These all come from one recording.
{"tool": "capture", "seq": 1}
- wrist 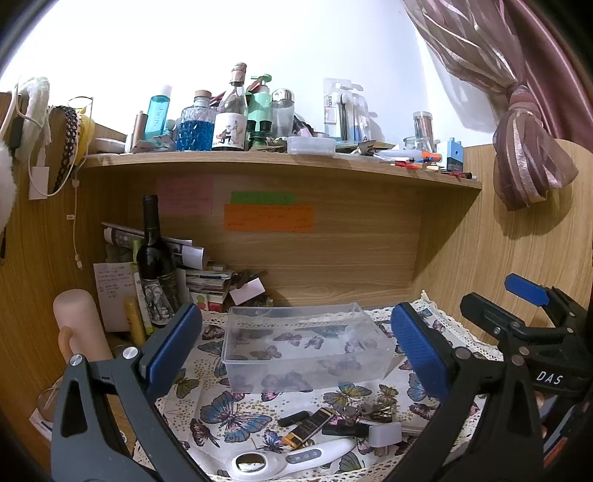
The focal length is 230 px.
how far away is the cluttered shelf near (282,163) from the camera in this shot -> 29.1 cm
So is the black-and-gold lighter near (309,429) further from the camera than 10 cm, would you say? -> yes
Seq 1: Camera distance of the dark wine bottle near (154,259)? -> 31.6 cm
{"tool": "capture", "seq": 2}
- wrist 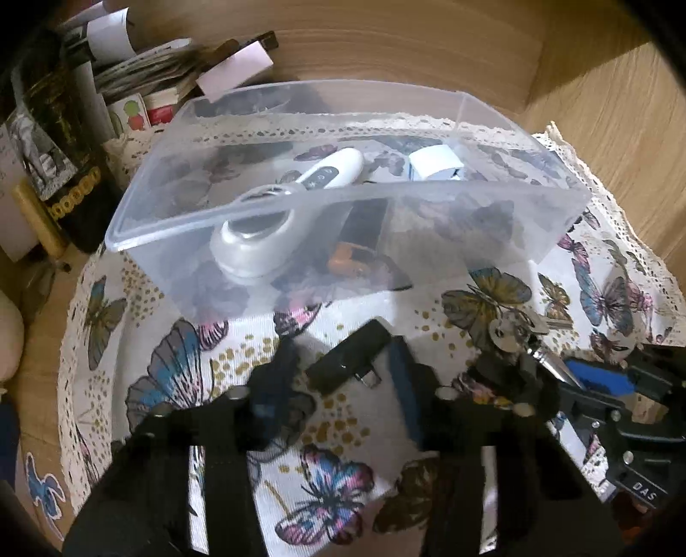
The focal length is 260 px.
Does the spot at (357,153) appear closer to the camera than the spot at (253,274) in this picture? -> no
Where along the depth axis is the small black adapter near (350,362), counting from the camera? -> 12.0 cm
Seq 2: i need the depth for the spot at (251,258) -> 9.2 cm
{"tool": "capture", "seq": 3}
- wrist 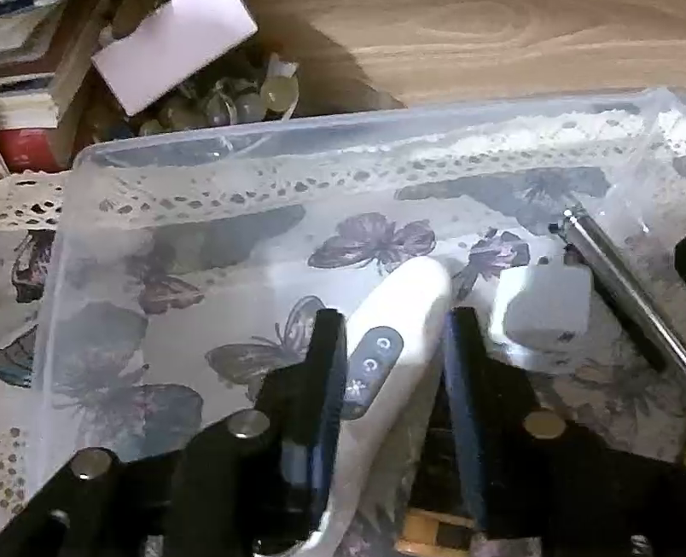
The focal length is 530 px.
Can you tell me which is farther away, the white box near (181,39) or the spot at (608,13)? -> the spot at (608,13)
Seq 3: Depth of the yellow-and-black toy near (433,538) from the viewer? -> 15.0 cm
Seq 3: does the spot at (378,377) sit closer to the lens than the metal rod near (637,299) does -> yes
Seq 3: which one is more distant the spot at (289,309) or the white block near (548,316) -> the spot at (289,309)
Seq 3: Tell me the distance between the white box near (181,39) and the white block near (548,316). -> 18.6 cm
